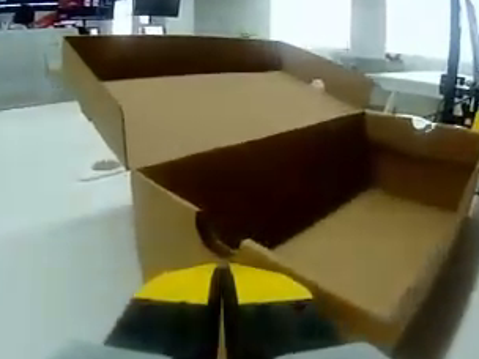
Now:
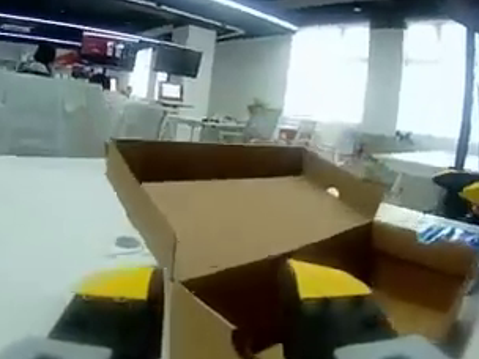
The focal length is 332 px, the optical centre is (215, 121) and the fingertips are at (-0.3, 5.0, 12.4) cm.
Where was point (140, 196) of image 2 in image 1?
[98, 91]
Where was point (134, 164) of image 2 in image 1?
[92, 62]
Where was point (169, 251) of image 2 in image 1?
[121, 134]
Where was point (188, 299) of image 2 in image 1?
[146, 185]
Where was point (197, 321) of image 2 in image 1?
[153, 204]
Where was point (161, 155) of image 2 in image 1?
[122, 51]
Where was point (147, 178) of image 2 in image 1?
[108, 77]
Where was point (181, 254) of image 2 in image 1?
[136, 139]
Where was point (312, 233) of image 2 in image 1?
[296, 121]
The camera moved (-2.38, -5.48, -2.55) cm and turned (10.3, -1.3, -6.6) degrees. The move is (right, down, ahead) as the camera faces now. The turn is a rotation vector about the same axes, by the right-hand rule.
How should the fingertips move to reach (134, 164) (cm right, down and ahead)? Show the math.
In image 1: (92, 62)
Lens distortion: too large to triangulate
Depth ≈ 32.9 cm
Right of the camera ≈ -8.2 cm
Down from the camera ≈ 4.4 cm
Offset = (right, down, depth) − fingertips = (-8.2, 4.4, 32.9) − (-0.3, 5.0, 12.4) = (-7.9, -0.6, 20.5) cm
Between the fingers? no
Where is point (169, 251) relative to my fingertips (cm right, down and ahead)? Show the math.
In image 1: (121, 134)
Lens distortion: too large to triangulate
Depth ≈ 20.9 cm
Right of the camera ≈ -3.1 cm
Down from the camera ≈ 8.7 cm
Offset = (right, down, depth) − fingertips = (-3.1, 8.7, 20.9) − (-0.3, 5.0, 12.4) = (-2.8, 3.7, 8.5) cm
Between the fingers? no
